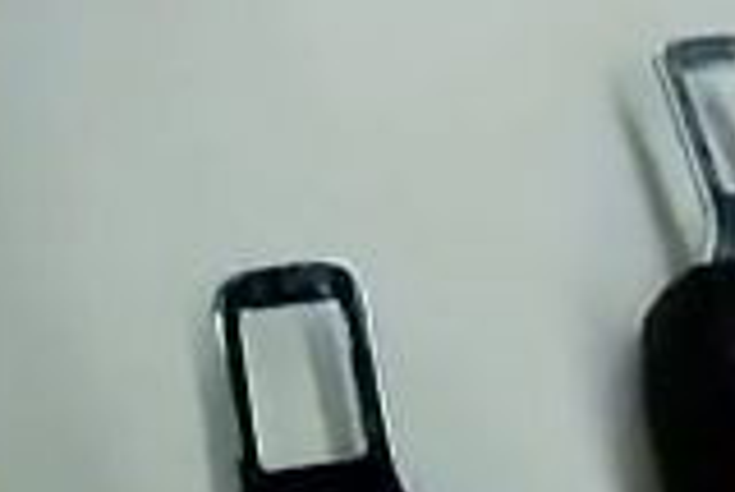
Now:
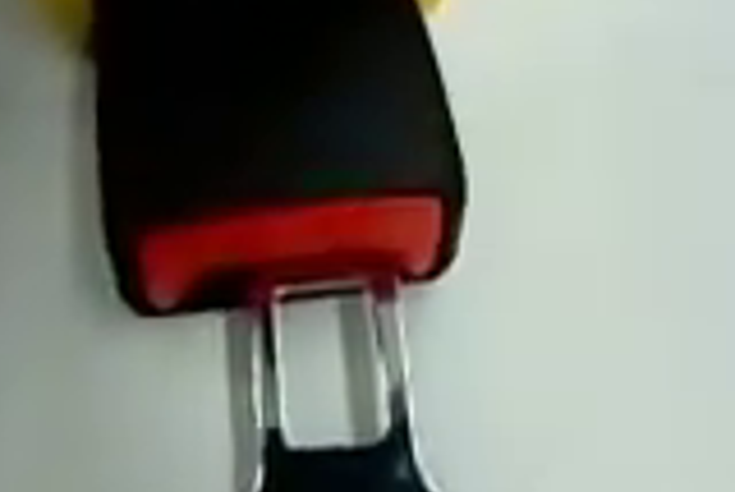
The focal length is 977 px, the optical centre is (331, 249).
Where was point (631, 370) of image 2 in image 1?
out of view
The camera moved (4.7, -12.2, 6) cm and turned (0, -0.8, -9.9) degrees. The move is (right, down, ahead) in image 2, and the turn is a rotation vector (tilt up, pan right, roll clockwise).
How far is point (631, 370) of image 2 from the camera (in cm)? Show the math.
Same point in image 1: out of view, so can't triangulate
Depth by eye ≈ 15.3 cm
